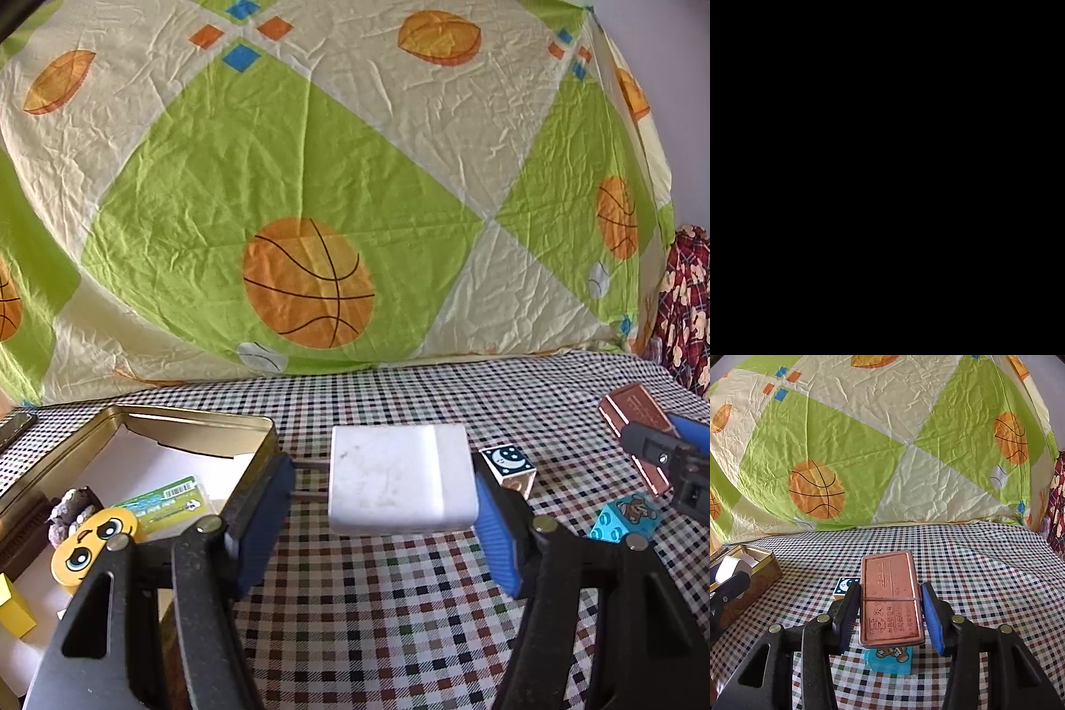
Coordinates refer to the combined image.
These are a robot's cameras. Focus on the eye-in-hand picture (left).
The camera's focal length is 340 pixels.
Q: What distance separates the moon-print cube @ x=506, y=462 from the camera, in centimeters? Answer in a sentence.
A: The camera sees the moon-print cube @ x=506, y=462 at a depth of 21.6cm.
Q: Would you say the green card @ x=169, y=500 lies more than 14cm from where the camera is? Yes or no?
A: yes
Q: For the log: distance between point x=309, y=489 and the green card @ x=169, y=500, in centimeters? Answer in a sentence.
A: Point x=309, y=489 and the green card @ x=169, y=500 sit about 10.8cm from each other.
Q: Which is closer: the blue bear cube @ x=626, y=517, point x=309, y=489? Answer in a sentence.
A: Between the blue bear cube @ x=626, y=517 and point x=309, y=489, the one closer to the camera is the blue bear cube @ x=626, y=517.
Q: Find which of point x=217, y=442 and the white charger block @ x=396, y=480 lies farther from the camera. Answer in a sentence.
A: Checking point x=217, y=442 against the white charger block @ x=396, y=480, the farther from the camera turns out to be point x=217, y=442.
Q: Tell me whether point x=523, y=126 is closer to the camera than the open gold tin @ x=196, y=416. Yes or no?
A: no
